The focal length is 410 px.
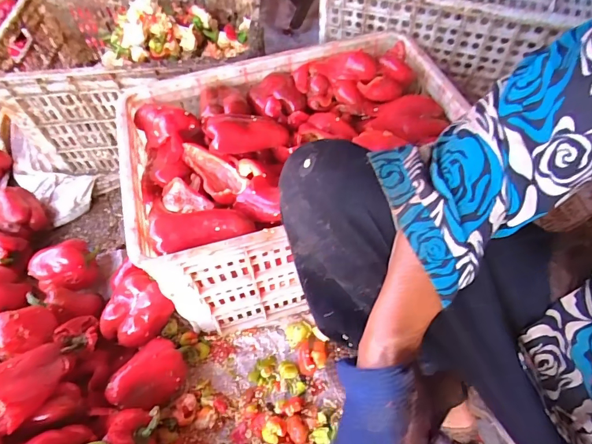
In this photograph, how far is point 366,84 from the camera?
0.66m

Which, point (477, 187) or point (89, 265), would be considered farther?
point (89, 265)

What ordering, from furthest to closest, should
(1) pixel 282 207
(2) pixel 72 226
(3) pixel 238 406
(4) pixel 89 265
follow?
(2) pixel 72 226 → (4) pixel 89 265 → (3) pixel 238 406 → (1) pixel 282 207

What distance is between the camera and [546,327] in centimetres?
34.6

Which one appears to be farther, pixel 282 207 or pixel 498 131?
pixel 282 207

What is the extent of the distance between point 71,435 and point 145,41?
73.7 cm

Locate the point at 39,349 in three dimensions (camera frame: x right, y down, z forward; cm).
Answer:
(-37.9, 18.9, 60.0)

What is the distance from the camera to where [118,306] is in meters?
0.65

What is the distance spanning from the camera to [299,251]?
0.40 metres

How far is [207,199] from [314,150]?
9.19 inches

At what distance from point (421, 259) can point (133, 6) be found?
2.970 feet

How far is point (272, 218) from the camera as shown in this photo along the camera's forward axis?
0.54 meters

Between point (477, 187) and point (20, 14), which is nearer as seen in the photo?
point (477, 187)

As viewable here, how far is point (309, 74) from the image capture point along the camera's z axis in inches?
27.42

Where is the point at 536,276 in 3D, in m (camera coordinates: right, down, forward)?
(0.216, 0.049, 0.365)

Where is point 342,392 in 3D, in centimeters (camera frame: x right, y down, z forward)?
(7.5, 27.6, 65.6)

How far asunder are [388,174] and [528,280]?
16.2 cm

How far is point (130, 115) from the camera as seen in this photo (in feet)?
2.17

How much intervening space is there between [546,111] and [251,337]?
0.57 meters

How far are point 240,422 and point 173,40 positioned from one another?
76.5cm

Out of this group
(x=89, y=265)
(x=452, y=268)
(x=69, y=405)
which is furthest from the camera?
(x=89, y=265)

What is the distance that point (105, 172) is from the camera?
94.1 cm

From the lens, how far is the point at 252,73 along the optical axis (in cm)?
71.2
